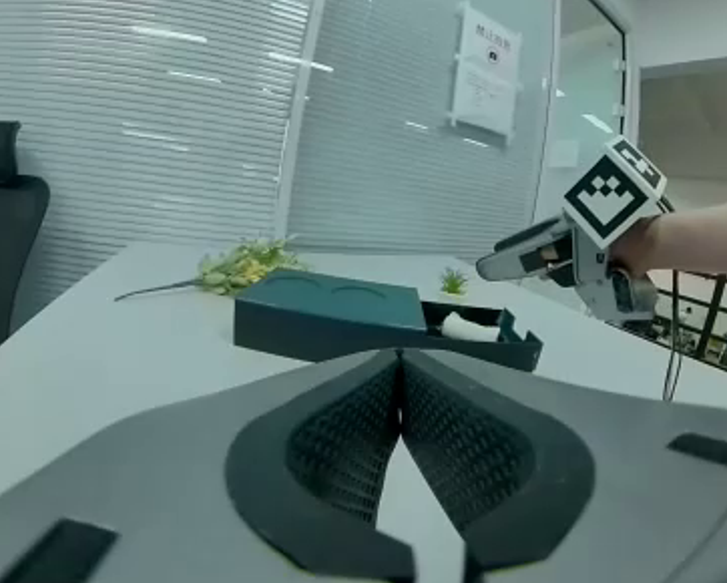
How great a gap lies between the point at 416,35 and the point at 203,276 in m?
1.002

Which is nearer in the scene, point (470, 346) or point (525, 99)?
point (470, 346)

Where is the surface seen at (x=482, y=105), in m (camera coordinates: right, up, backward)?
(0.467, 0.709, -0.970)

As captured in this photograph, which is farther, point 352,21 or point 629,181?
point 352,21

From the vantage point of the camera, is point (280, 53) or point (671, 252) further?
point (280, 53)

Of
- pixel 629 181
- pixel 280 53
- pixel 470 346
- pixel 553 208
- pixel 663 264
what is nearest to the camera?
pixel 629 181

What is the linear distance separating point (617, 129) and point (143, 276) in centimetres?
259.9

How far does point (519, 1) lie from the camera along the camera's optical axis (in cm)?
84.1

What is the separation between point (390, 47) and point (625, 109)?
1909 mm

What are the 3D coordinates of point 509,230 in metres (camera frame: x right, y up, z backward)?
(0.656, 0.254, -1.255)

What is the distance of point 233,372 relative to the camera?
36.2cm

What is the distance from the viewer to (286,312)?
0.386 m

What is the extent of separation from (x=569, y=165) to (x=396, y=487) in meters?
1.782

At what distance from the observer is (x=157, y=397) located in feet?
0.973

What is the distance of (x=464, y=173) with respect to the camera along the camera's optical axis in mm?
1063

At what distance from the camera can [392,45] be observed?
778mm

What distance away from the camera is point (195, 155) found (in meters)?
0.726

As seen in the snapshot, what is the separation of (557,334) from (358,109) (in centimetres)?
82.7

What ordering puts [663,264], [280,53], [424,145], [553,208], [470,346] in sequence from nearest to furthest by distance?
[663,264] → [470,346] → [280,53] → [424,145] → [553,208]

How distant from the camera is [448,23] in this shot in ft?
2.621

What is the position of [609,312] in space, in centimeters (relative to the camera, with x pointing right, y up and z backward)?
(23.9, -3.4, -25.2)

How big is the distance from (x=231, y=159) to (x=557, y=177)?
5.066 ft

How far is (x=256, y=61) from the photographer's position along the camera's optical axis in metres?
0.671
